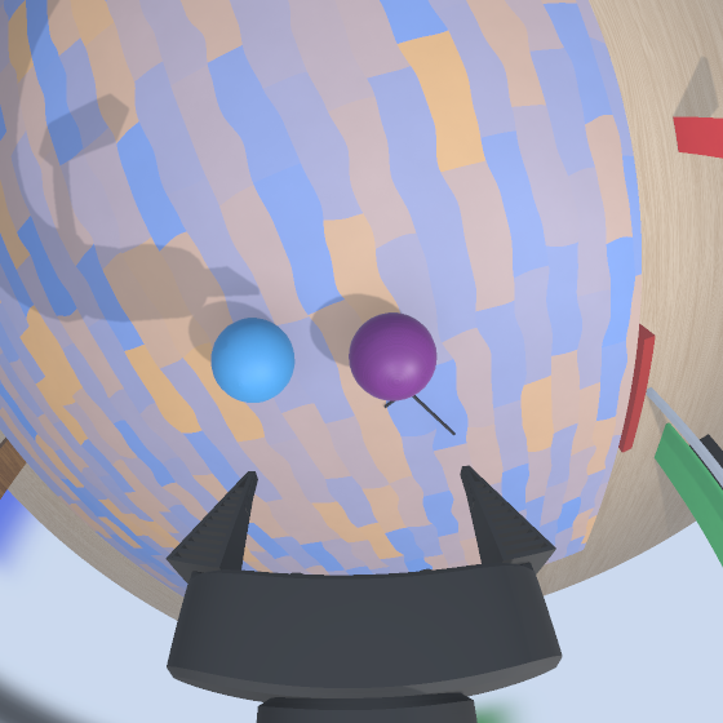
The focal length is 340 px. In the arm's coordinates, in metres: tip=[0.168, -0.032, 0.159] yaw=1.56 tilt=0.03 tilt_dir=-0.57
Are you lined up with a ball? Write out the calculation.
Ball: pixel (393, 356)
Spot straight below the gripper: (358, 339)
Error right in the picture ≈ 0.022 m
Error up in the picture ≈ -0.003 m
Picture right, in the arm's axes = (cos(yaw), sin(yaw)) = (cos(1.56), sin(1.56)) = (0.011, 1.000)
Picture up, in the arm's axes = (-sin(yaw), cos(yaw)) = (-1.000, 0.011)
Move = error right × picture right + error up × picture up = 0.022 × (0.011, 1.000) + (-0.003) × (-1.000, 0.011) = (0.003, 0.022) m
New position = tip + move = (0.168, -0.032) + (0.003, 0.022) = (0.171, -0.010) m
Distance to move = √(0.003² + 0.022²) = 0.022 m
Lined up (within 0.02 m)? 0.022 ≥ 0.02, so no
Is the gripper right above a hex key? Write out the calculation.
Hex key: pixel (429, 412)
Spot straight below the gripper: (358, 339)
Error right in the picture ≈ 0.067 m
Error up in the picture ≈ -0.099 m
Picture right, in the arm's axes = (cos(yaw), sin(yaw)) = (cos(1.56), sin(1.56)) = (0.011, 1.000)
Picture up, in the arm's axes = (-sin(yaw), cos(yaw)) = (-1.000, 0.011)
Move = error right × picture right + error up × picture up = 0.067 × (0.011, 1.000) + (-0.099) × (-1.000, 0.011) = (0.100, 0.066) m
New position = tip + move = (0.168, -0.032) + (0.100, 0.066) = (0.268, 0.034) m
Distance to move = √(0.100² + 0.066²) = 0.120 m
Lined up (within 0.02 m)? 0.120 ≥ 0.02, so no
